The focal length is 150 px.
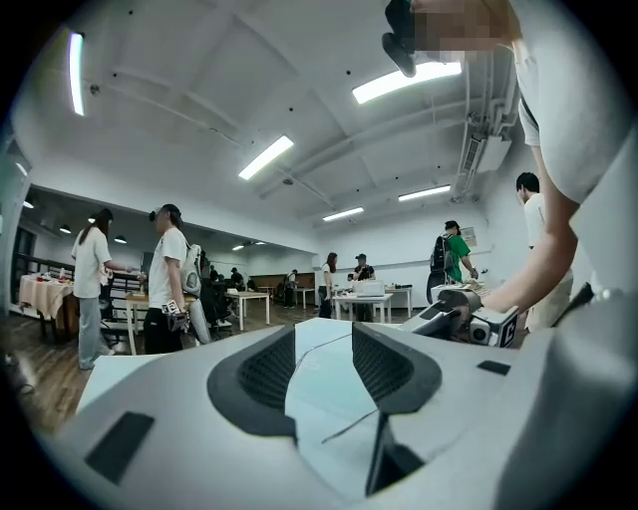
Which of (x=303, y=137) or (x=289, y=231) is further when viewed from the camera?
(x=289, y=231)

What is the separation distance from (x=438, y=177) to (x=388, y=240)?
2348 mm

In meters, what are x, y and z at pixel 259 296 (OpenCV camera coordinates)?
(-1.326, 0.941, 3.038)

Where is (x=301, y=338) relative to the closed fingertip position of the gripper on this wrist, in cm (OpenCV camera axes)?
(-10.3, 35.6, 55.0)

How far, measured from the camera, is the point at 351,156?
264.6cm

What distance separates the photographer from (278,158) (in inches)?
115.47

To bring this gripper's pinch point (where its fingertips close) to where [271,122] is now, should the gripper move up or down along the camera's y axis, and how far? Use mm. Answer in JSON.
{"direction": "up", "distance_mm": 2349}

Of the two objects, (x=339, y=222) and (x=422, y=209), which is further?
(x=339, y=222)

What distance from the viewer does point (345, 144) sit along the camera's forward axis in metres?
2.581

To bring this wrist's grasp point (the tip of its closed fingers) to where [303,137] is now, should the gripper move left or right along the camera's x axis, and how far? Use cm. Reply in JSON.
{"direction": "left", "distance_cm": 34.9}

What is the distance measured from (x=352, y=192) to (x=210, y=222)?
3.644 m

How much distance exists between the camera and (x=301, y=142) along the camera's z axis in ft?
8.418

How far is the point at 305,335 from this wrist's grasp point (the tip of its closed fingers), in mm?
701

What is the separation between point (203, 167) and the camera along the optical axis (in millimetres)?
2560

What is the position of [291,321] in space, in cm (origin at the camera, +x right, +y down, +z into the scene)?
(-71.5, 164.5, 338.7)

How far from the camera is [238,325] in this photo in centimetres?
282.0

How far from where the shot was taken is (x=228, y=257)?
234.87 inches

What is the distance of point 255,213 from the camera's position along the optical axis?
373.7 cm

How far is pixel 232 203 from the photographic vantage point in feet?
10.525

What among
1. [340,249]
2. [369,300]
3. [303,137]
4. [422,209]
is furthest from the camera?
[340,249]

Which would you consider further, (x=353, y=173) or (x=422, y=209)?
(x=422, y=209)

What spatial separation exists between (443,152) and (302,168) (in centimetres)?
317.0

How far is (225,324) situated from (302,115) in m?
4.160

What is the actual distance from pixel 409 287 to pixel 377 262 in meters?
1.280

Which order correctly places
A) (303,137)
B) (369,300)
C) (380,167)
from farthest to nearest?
1. (380,167)
2. (303,137)
3. (369,300)

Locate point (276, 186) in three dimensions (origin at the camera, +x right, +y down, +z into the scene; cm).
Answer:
(-113.3, -167.1, 355.3)

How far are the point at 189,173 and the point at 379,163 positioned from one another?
13.513ft
